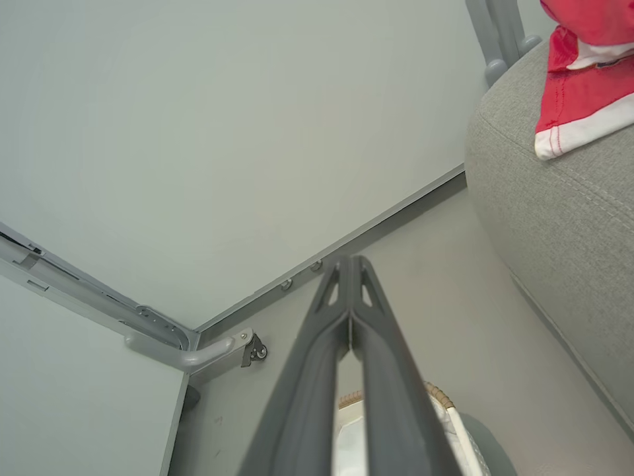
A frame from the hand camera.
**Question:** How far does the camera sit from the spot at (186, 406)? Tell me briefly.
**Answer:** The depth is 84 centimetres.

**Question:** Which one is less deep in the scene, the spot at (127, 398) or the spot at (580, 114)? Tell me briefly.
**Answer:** The spot at (580, 114) is closest.

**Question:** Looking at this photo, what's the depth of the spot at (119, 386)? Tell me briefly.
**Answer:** Estimated at 67 centimetres.

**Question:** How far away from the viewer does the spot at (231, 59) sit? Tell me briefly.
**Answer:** 54 centimetres from the camera.

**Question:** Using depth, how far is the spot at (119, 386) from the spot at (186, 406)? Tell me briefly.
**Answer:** It comes to 23 centimetres.

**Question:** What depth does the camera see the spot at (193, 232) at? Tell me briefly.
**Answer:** 73 centimetres.

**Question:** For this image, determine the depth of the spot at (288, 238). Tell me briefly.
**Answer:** Approximately 77 centimetres.

